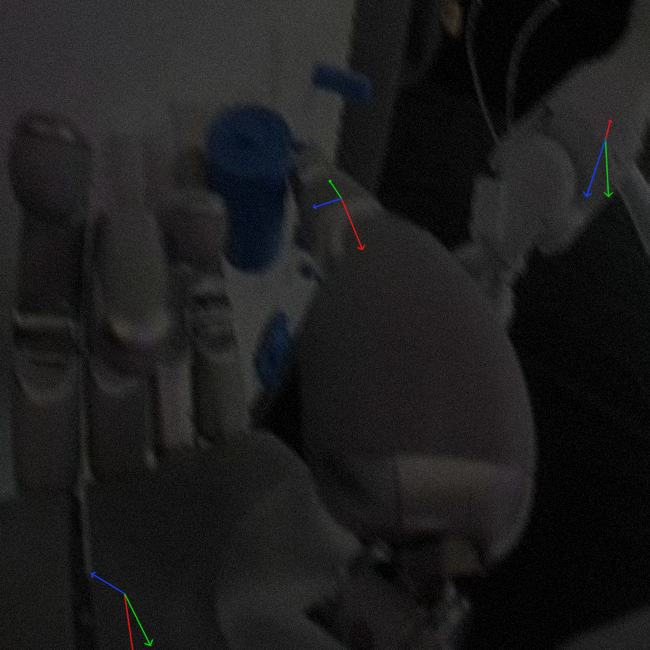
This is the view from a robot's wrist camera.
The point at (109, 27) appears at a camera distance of 0.067 metres.
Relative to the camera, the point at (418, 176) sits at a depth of 1.587 metres.
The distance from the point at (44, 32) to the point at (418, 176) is 1.727 metres.
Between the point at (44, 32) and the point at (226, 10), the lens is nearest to the point at (44, 32).
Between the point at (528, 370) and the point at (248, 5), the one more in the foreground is the point at (248, 5).
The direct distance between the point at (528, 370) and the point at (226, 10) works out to 1.247 metres.
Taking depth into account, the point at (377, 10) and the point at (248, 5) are 0.289 metres apart.
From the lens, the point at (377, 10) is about 0.321 metres away.
